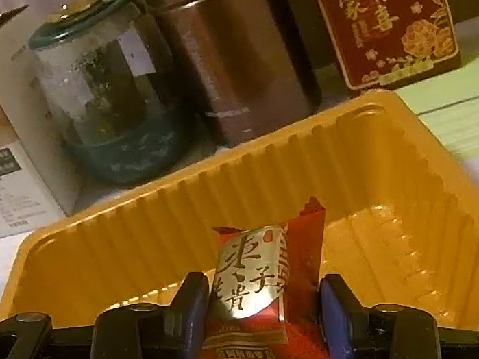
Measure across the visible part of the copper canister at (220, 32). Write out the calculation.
True span ≈ 10.6 cm
Opposite edges: (172, 53), (288, 3)
Span in pixels = √((288 − 172)² + (53 − 3)²) = 126 px
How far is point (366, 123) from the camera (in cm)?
31.5
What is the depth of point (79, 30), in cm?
39.0
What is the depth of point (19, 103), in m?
0.421
